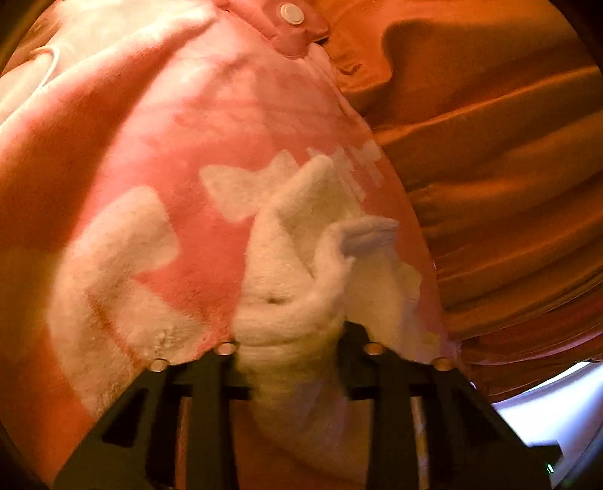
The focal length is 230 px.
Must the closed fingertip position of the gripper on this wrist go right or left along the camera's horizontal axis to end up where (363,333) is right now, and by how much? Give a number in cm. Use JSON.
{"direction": "right", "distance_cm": 2.8}

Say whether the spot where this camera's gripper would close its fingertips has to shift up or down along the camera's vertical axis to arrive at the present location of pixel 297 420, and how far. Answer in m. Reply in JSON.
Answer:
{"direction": "down", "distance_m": 0.052}

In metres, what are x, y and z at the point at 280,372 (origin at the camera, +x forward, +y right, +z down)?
(0.083, -0.008, 0.051)

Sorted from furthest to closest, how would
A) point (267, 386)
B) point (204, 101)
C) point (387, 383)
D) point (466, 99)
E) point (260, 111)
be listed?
point (466, 99) → point (260, 111) → point (204, 101) → point (267, 386) → point (387, 383)

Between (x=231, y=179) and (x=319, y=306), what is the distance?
0.316 feet

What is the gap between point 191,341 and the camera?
0.294 feet

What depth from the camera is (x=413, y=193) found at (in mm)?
474

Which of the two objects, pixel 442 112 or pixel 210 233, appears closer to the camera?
pixel 210 233

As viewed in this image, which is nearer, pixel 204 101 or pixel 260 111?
pixel 204 101

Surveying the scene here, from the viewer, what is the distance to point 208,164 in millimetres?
129

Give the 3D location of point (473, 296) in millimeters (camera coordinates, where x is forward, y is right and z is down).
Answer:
(475, 454, 133)

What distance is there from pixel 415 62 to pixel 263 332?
483mm

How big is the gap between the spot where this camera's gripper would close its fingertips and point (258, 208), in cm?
6.8

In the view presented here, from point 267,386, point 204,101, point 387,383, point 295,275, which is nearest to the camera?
point 387,383

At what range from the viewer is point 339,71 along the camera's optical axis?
36.1 cm

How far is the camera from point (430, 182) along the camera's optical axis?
43.9cm

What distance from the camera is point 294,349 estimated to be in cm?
8.4

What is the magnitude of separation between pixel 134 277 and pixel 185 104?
125mm

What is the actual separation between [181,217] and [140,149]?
4.7cm

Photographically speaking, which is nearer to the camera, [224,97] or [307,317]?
[307,317]

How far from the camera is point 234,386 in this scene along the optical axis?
69mm

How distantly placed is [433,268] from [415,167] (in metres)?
0.250

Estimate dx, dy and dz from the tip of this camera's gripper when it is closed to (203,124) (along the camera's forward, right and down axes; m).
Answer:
(0.005, -0.067, -0.119)

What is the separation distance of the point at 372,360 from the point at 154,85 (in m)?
0.205

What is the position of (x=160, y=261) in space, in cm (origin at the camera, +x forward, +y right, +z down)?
(9.2, -6.3, 0.7)

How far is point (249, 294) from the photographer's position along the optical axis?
104 millimetres

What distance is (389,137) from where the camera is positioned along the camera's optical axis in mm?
413
